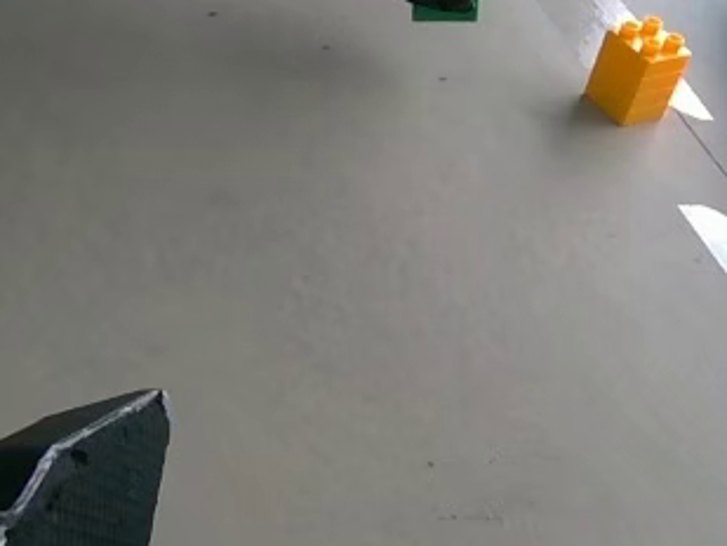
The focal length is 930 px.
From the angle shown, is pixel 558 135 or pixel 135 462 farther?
pixel 558 135

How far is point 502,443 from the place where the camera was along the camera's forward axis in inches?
11.62

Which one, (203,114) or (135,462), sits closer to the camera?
(135,462)

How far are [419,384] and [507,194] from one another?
0.115 meters

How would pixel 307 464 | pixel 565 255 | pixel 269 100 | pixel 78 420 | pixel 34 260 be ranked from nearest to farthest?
pixel 78 420, pixel 307 464, pixel 34 260, pixel 565 255, pixel 269 100

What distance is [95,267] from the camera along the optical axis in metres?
0.324

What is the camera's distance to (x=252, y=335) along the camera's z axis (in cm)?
31.2

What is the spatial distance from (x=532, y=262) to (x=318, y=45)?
0.158m

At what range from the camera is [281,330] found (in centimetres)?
31.6

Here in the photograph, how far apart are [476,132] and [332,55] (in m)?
0.080

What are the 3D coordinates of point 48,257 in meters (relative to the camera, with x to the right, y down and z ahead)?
(-0.107, -0.005, 0.323)

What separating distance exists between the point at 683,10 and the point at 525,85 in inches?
5.96

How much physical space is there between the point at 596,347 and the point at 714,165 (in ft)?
0.482

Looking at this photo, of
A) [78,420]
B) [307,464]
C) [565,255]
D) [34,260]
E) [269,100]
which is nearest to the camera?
[78,420]

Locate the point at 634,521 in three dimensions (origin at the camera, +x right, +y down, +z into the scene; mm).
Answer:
(84, 77, 281)

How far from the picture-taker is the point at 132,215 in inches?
13.57

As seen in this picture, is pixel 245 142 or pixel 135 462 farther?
pixel 245 142

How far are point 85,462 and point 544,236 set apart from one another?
1.016 feet

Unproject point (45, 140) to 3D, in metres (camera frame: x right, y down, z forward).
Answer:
(-0.122, -0.051, 0.366)

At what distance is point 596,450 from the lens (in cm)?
29.9

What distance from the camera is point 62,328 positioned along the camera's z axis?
0.302 meters

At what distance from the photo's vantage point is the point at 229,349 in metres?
0.306

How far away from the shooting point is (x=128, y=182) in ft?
1.172
